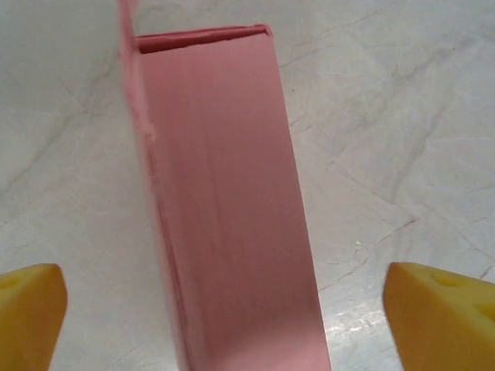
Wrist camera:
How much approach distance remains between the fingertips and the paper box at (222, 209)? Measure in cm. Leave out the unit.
1.1
